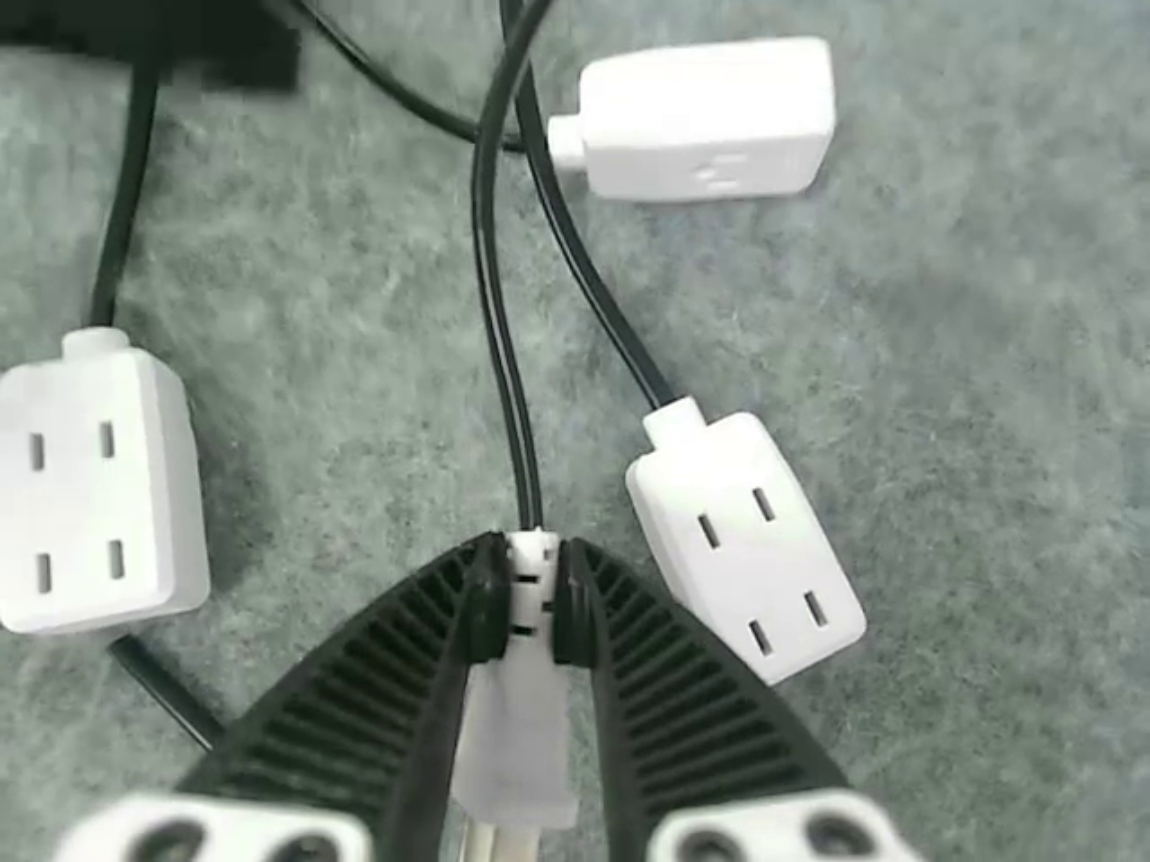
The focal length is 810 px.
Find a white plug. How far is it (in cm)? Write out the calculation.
Pixel: (101, 510)
Opposite edges: (105, 329), (105, 625)
Apparent size = 625 - 329 = 296 px
True size ≈ 5.9 cm
Depth = focal length · true size / apparent size = 810 · 5.9 / 296 = 16.1 cm
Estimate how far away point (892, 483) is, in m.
0.179
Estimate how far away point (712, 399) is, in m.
0.180
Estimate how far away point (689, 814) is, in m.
0.077
